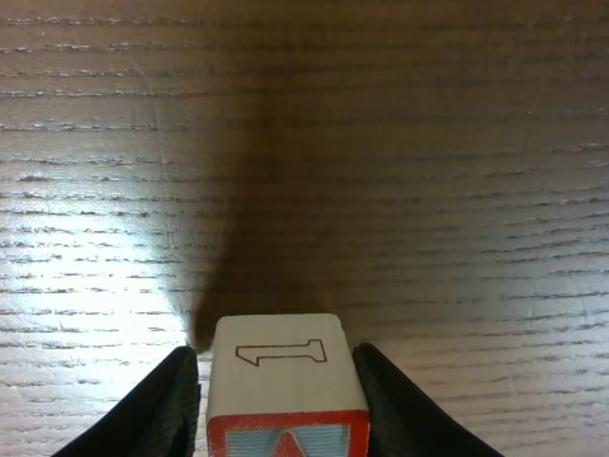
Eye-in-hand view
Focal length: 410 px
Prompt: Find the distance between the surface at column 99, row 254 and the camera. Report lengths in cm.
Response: 8.7 centimetres

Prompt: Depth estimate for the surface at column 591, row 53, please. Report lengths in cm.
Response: 8.5 centimetres

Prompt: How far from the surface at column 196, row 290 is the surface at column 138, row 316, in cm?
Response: 1.5 centimetres

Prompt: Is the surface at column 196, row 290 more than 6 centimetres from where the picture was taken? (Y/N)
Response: Y

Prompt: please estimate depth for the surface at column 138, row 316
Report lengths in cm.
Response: 9.4 centimetres

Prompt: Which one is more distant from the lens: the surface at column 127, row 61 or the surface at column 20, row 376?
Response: the surface at column 20, row 376

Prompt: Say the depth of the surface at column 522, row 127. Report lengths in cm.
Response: 8.9 centimetres

